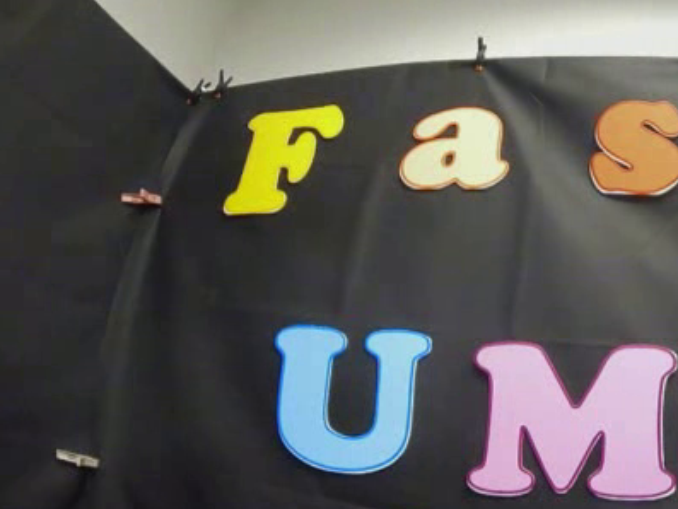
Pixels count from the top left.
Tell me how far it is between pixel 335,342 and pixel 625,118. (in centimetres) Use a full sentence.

As the crow flies, pixel 335,342 to pixel 625,118 is 80.6 cm.

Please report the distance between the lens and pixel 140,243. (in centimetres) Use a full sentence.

Pixel 140,243 appears at a camera distance of 142.0 cm.

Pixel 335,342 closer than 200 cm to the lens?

yes

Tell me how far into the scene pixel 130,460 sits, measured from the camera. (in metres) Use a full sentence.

The depth of pixel 130,460 is 1.181 m.

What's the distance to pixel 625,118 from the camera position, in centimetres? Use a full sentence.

Pixel 625,118 is at a depth of 105.2 cm.

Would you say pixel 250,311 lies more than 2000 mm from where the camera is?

no

